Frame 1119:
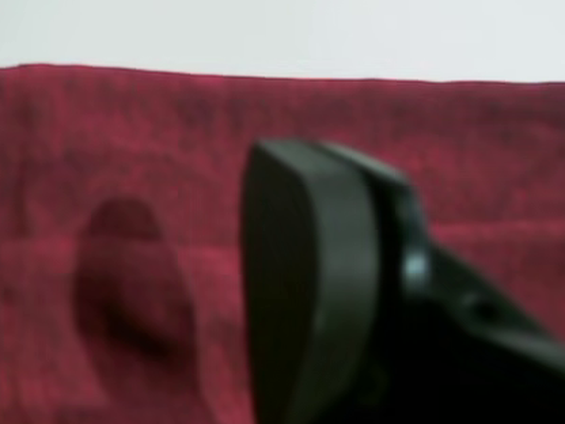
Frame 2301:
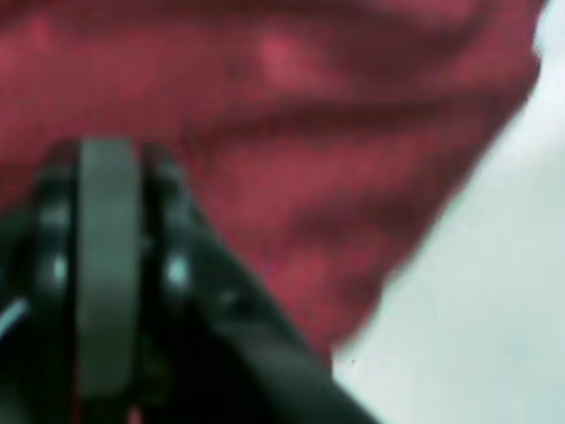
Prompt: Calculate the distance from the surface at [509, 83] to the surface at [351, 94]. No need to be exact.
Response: 2 inches

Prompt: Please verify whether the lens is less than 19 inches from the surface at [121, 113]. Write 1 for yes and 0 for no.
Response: 1

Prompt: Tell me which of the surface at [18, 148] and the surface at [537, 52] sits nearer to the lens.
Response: the surface at [18, 148]

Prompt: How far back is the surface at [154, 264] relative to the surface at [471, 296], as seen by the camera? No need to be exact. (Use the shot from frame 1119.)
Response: 3 inches

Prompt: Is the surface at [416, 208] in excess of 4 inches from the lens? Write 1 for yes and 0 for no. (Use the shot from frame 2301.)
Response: 1

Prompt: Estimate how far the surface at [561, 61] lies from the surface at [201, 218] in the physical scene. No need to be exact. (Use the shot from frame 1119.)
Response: 4 inches

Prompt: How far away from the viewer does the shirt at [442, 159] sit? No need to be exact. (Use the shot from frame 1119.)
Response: 8 inches

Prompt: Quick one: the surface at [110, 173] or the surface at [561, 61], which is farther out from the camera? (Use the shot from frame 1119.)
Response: the surface at [561, 61]

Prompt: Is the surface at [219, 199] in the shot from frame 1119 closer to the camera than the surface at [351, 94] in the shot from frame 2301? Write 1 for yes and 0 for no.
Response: 1

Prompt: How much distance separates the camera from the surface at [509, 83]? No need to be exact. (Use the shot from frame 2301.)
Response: 9 inches

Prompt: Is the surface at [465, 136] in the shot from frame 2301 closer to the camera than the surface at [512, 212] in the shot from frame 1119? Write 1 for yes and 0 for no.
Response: 0

